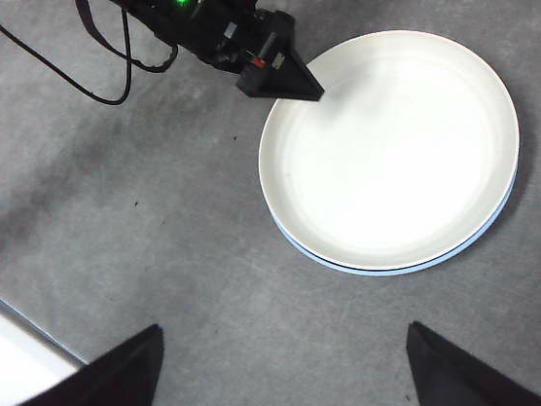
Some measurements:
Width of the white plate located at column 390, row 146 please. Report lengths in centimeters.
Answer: 20.9 cm.
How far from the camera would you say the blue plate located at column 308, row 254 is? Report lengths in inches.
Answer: 14.0 in.
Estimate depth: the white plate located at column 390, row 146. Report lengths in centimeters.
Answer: 37.9 cm.
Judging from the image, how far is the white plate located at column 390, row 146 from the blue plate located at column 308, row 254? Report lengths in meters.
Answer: 0.119 m.
